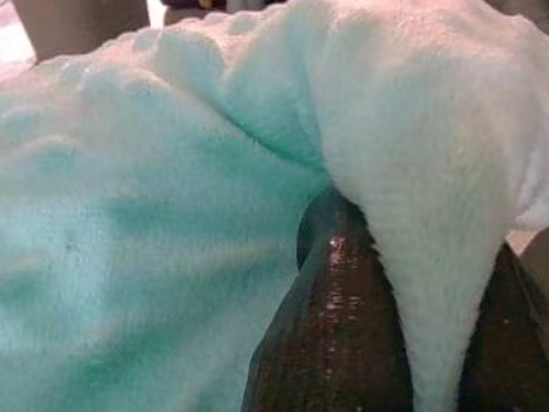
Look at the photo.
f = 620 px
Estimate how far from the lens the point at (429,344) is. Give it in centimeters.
6.2 centimeters.
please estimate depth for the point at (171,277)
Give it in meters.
0.101 meters.
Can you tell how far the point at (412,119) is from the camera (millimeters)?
69 millimeters.
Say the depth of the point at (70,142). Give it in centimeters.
11.8 centimeters.
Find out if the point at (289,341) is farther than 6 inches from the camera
No.
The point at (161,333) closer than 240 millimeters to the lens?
Yes.
